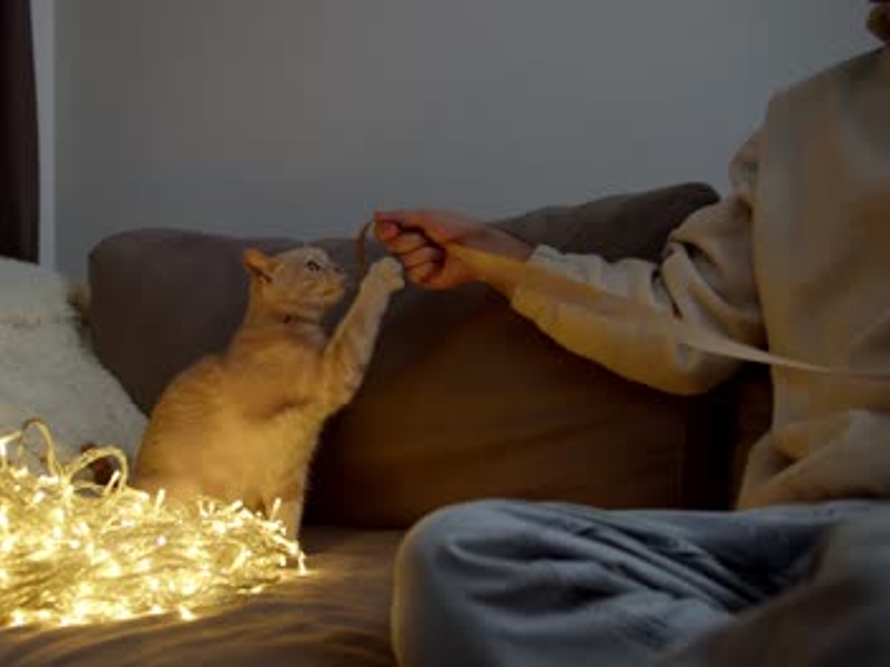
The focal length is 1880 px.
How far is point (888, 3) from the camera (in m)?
1.89
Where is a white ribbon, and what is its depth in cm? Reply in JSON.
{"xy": [633, 312], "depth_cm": 195.6}
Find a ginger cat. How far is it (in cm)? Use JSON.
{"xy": [266, 387], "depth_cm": 202.2}
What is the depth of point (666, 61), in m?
2.46
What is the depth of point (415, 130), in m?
2.67
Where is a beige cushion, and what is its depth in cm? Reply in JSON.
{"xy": [431, 372], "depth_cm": 220.7}
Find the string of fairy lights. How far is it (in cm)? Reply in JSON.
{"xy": [94, 546], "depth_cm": 175.7}
